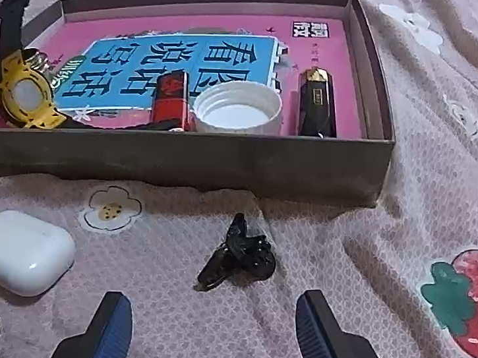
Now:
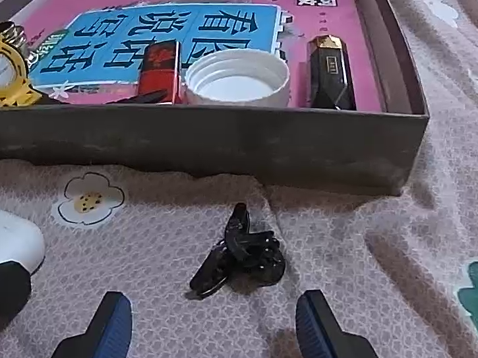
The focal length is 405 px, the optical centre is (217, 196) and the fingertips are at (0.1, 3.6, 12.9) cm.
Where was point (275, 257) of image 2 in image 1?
[267, 256]
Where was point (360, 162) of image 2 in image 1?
[340, 179]
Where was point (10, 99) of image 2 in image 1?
[38, 120]
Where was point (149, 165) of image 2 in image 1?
[163, 180]
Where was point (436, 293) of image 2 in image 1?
[400, 286]
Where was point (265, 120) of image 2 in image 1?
[261, 145]
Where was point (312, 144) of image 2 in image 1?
[300, 165]
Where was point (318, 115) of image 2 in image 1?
[305, 141]
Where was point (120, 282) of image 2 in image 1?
[141, 277]
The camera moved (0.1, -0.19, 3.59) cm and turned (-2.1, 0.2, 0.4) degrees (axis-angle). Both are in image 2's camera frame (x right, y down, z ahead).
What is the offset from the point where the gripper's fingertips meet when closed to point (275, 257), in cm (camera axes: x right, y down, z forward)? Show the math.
Match in image 1: (267, 256)
Lens distortion: small
With the camera's turn undone = (267, 256) rotated by (2.1, -0.2, -0.4) degrees = (266, 241)
Shift in y = 241 - 257 = -16 px
Pixels from centre = 241 - 196 = 45 px
Depth = (focal length * move down - pixels from centre * move ahead) / shift = (405 * (-0.19) - 45 * 3.59) / (-16) = (-76.95 - 161.55) / (-16) = -238.5 / (-16) = 14.9 cm
Right of the camera = (x - centre x) * depth / focal length = (275 - 217) * 14.9 / 405 = 2.1 cm
Down from the camera = (y - centre y) * depth / focal length = (257 - 196) * 14.9 / 405 = 2.2 cm
From the fingertips = (right, down, depth) - fingertips = (2.1, 2.2, 14.9) - (0.1, 3.6, 12.9) = (2.0, -1.4, 2.0) cm
Would closing now pinch that exact spot? no
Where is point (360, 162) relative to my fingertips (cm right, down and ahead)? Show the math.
Match in image 1: (340, 179)
Lens distortion: too large to triangulate
Depth by eye ≈ 15.9 cm
Right of the camera ≈ 5.9 cm
Down from the camera ≈ -1.4 cm
From the fingertips = (right, down, depth) - fingertips = (5.9, -1.4, 15.9) - (0.1, 3.6, 12.9) = (5.8, -5.0, 3.0) cm
Would closing now pinch that exact spot? no
